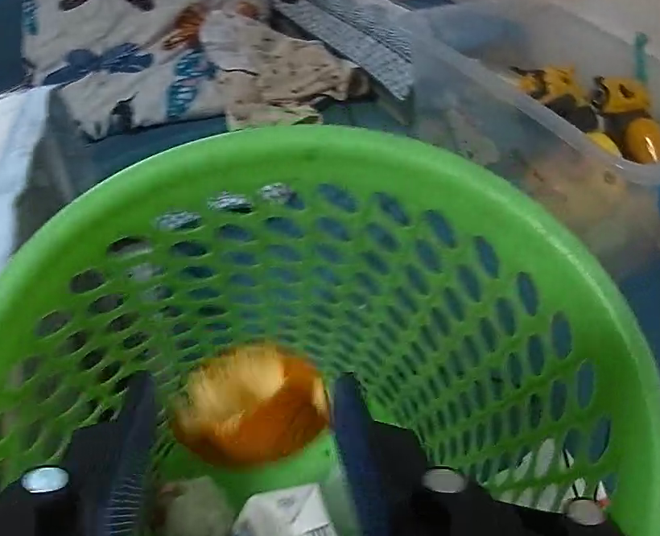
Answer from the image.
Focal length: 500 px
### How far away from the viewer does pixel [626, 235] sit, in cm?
about 49.6 cm

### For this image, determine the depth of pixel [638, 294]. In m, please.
about 0.592 m

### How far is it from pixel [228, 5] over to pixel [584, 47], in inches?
about 30.0 in

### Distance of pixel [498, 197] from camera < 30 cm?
yep

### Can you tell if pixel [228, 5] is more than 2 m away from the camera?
nope

